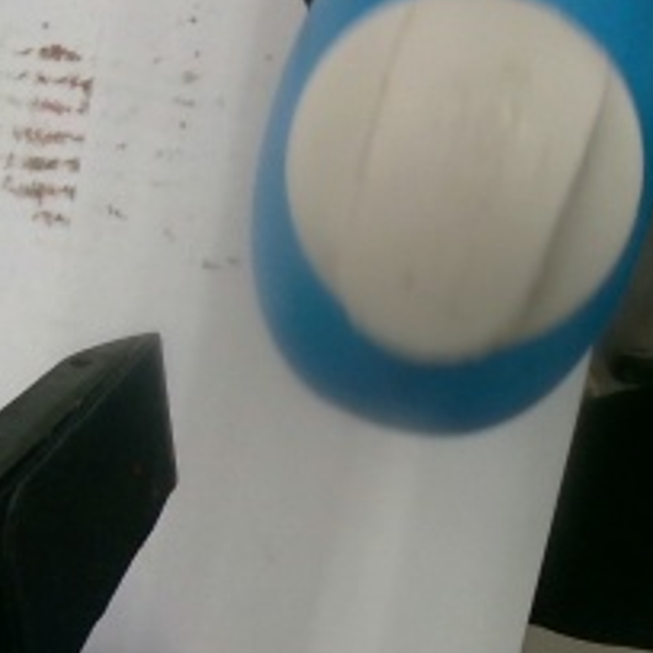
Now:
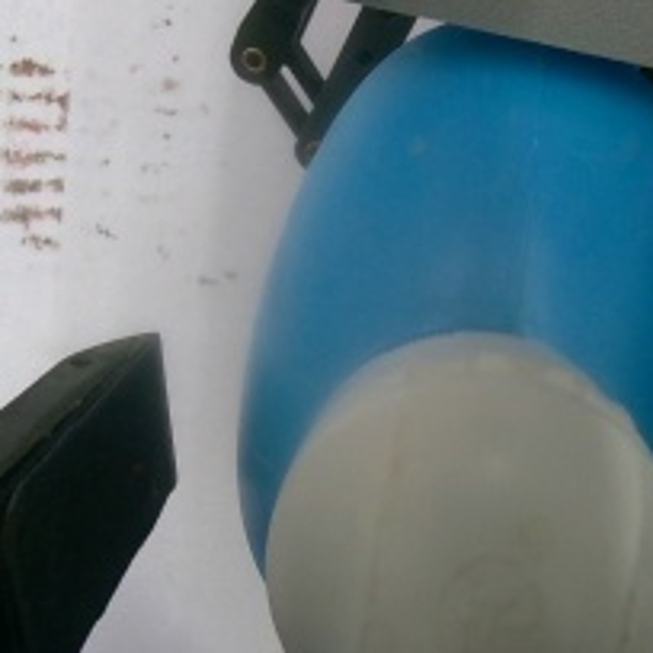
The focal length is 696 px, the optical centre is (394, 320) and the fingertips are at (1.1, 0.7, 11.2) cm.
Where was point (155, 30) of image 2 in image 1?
[180, 26]
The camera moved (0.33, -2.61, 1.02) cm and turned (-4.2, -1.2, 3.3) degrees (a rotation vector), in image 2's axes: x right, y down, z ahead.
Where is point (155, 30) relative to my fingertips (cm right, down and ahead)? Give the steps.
Match in image 1: (180, 26)
Lens distortion: small
Without the rotation = (180, 26) rotated by (4.2, 1.2, -3.3) degrees = (170, -21)
Shift in y = -21 - 30 = -51 px
Pixels from centre = -21 - 320 = -341 px
Depth = (focal length · move down - pixels from centre · move ahead) / shift = (696 · (-2.61) - (-341) · 1.02) / (-51) = (-1816.56 - (-347.82)) / (-51) = -1468.74 / (-51) = 28.8 cm
Right of the camera = (x - centre x) · depth / focal length = (155 - 394) · 28.8 / 696 = -9.9 cm
Down from the camera = (y - centre y) · depth / focal length = (30 - 320) · 28.8 / 696 = -12.0 cm
From the fingertips = (right, down, depth) - fingertips = (-9.9, -12.0, 28.8) - (1.1, 0.7, 11.2) = (-11.0, -12.7, 17.6) cm
Between the fingers? no
